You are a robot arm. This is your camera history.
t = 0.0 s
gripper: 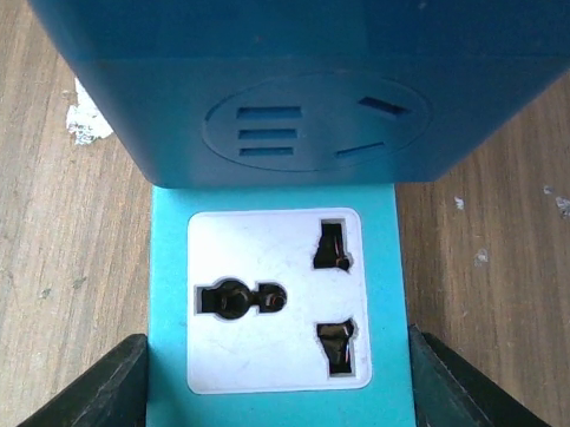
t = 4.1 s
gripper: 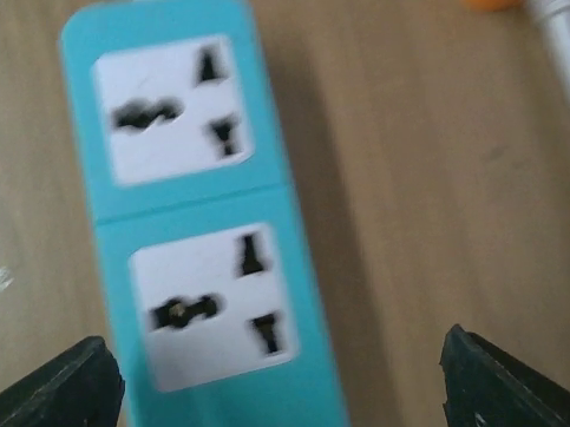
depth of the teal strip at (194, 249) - 0.11 m
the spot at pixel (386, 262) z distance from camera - 0.15 m
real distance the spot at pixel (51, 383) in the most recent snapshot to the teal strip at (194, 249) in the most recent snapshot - 0.04 m
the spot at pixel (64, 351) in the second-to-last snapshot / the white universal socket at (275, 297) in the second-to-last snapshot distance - 0.06 m
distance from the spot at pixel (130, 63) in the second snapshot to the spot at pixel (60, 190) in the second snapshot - 0.05 m
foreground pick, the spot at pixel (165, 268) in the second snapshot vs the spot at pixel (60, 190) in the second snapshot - The spot at pixel (165, 268) in the second snapshot
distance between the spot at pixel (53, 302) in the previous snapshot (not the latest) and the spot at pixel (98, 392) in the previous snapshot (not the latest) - 0.06 m
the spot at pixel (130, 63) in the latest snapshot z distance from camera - 0.11 m
